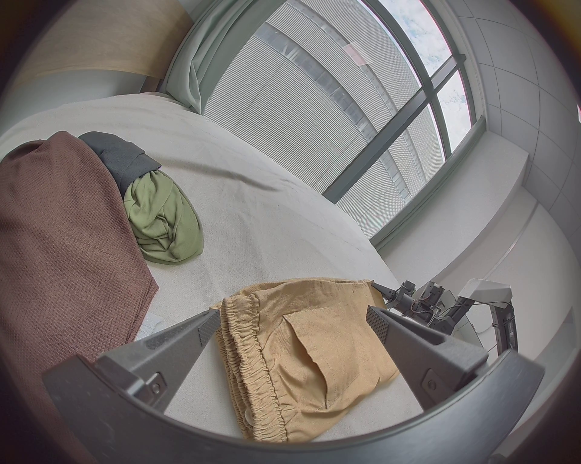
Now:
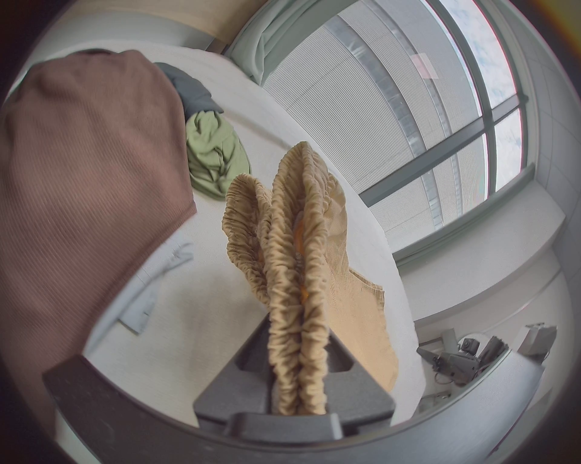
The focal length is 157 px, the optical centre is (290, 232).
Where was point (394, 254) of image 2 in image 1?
[372, 239]
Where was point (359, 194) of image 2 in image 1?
[323, 193]
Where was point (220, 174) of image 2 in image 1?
[169, 240]
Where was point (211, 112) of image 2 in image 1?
[146, 176]
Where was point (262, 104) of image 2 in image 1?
[205, 134]
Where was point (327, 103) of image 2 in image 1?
[271, 114]
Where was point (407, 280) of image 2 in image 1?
[392, 259]
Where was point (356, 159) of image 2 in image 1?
[312, 160]
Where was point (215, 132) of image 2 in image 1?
[154, 197]
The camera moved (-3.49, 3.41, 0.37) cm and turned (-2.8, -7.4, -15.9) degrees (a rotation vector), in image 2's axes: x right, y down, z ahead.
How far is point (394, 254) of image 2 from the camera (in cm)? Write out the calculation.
In image 1: (372, 239)
Lens distortion: too large to triangulate
Estimated depth ≈ 171.2 cm
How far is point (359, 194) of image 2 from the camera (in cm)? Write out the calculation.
In image 1: (323, 193)
Lens distortion: small
Corrected for the turn = (323, 193) rotated by (2.8, 7.4, 15.9) degrees = (356, 197)
Parallax in x = 356 − 359 = -3 px, too small to triangulate
Estimated depth ≈ 139.6 cm
